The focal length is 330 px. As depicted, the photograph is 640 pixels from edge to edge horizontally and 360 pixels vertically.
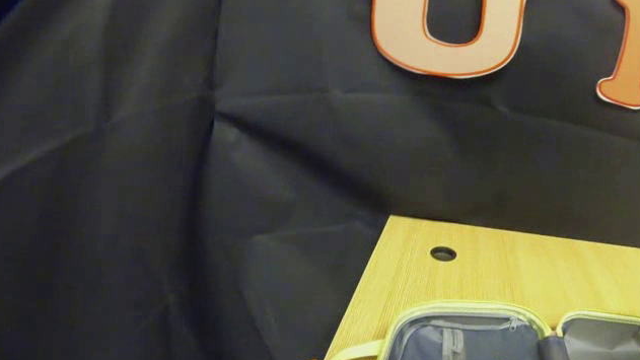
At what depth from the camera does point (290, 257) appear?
32.17 inches

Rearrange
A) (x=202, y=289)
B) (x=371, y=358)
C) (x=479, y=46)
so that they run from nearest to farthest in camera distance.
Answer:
(x=371, y=358), (x=479, y=46), (x=202, y=289)

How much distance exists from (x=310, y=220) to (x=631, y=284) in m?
0.809

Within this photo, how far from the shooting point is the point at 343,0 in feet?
1.853

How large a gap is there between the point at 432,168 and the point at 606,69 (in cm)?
45.0

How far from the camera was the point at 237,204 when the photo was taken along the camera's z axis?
31.00 inches

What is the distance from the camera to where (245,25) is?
2.147 feet

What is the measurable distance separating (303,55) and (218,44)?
0.758 feet

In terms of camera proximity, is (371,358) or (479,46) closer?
(371,358)

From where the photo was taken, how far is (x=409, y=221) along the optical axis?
791 mm

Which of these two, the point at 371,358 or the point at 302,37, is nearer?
the point at 371,358

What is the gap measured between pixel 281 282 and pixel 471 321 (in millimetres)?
554

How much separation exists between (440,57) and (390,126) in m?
0.197

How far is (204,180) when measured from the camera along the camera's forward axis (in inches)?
30.20

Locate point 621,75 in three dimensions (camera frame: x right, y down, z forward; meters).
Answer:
(0.500, -0.253, 0.366)

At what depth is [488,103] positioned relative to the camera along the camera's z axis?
566 mm

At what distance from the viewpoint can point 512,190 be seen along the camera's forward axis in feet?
2.004

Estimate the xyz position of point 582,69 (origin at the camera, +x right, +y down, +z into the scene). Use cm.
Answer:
(44.9, -26.4, 42.2)

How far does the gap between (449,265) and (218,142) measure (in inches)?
24.26

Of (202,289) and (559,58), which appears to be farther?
(202,289)

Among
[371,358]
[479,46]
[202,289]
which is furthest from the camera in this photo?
[202,289]

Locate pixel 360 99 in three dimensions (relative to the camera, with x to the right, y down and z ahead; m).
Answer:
(0.076, -0.191, 0.661)

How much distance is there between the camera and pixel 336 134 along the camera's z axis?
710 mm
